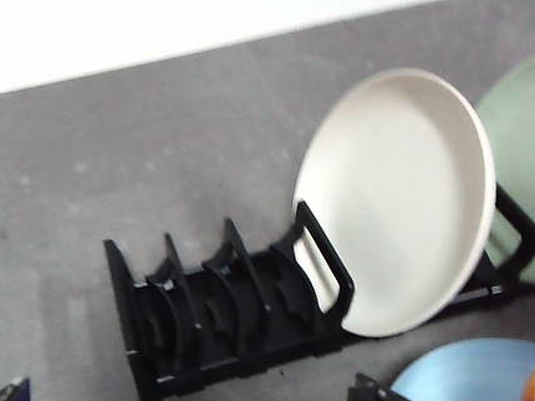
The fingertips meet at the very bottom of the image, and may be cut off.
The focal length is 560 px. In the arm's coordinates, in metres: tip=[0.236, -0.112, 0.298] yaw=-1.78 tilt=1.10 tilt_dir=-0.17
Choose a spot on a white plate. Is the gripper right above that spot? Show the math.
White plate: at (393, 219)
Where the gripper would land: below the image
Error right in the image ~ 0.145 m
Error up in the image ~ 0.266 m
Image right, in the arm's axes = (cos(yaw), sin(yaw)) = (cos(-1.78), sin(-1.78)) = (-0.208, -0.978)
Image up, in the arm's axes = (-sin(yaw), cos(yaw)) = (0.978, -0.208)
Move = error right * image right + error up * image up = 0.145 * (-0.208, -0.978) + 0.266 * (0.978, -0.208) = (0.230, -0.197) m
New position = tip + move = (0.236, -0.112) + (0.230, -0.197) = (0.466, -0.309) m
Length of the move = sqrt(0.230**2 + (-0.197)**2) = 0.303 m
Lined up (within 0.02 m)? 0.303 >= 0.02, so no
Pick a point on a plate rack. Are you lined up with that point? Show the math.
Plate rack: at (219, 310)
Where the gripper would land: below the image
Error right in the image ~ 0.004 m
Error up in the image ~ 0.245 m
Image right, in the arm's axes = (cos(yaw), sin(yaw)) = (cos(-1.78), sin(-1.78)) = (-0.208, -0.978)
Image up, in the arm's axes = (-sin(yaw), cos(yaw)) = (0.978, -0.208)
Move = error right * image right + error up * image up = 0.004 * (-0.208, -0.978) + 0.245 * (0.978, -0.208) = (0.239, -0.055) m
New position = tip + move = (0.236, -0.112) + (0.239, -0.055) = (0.475, -0.167) m
Length of the move = sqrt(0.239**2 + (-0.055)**2) = 0.245 m
Lined up (within 0.02 m)? 0.245 >= 0.02, so no
